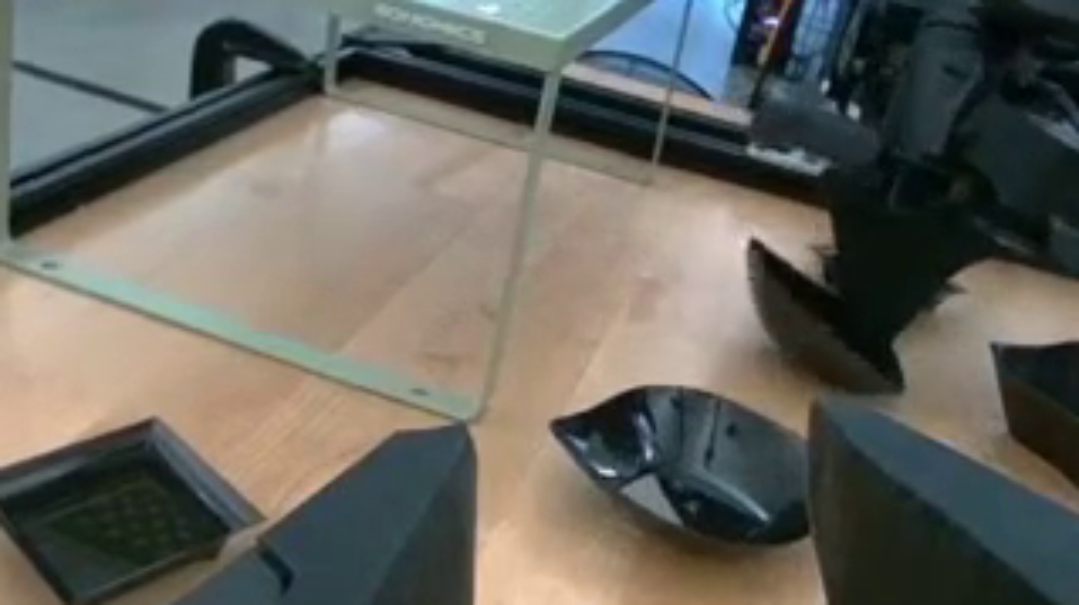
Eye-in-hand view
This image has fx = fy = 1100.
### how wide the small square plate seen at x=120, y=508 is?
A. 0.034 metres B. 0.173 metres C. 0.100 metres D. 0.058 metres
D

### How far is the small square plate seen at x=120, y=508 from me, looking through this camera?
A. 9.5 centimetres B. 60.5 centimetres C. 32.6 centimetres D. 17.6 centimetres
C

